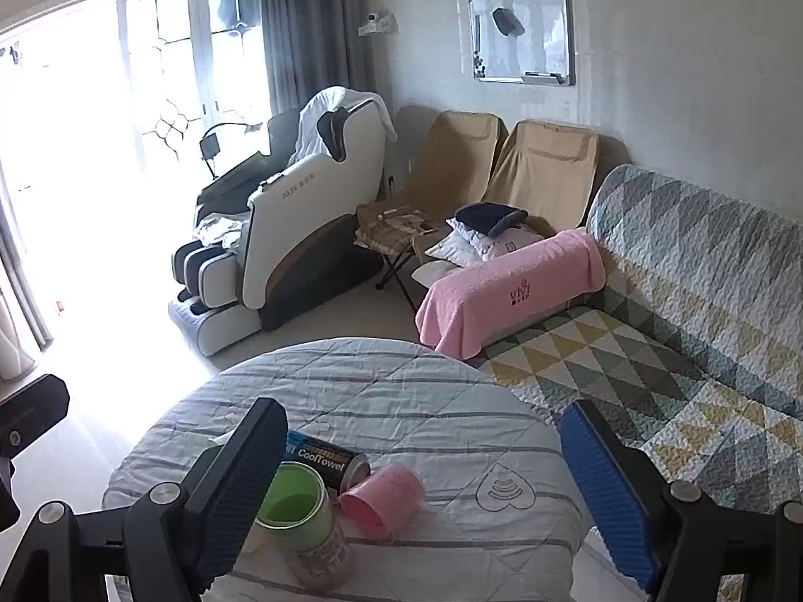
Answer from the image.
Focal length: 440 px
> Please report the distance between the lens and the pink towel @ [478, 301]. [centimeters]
111.4 cm
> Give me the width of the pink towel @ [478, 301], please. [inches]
7.6 in
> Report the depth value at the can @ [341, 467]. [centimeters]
41.0 cm
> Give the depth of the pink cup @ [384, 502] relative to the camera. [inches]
14.7 in
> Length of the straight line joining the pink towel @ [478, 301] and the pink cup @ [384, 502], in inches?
30.8 in
